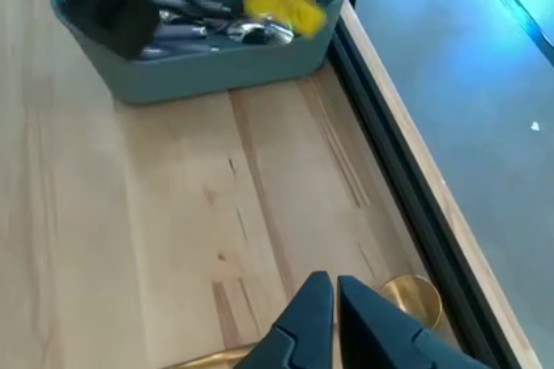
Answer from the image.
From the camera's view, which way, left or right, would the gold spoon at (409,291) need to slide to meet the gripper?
left
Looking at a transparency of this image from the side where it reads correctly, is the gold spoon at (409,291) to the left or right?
right
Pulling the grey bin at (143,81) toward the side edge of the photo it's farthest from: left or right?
right
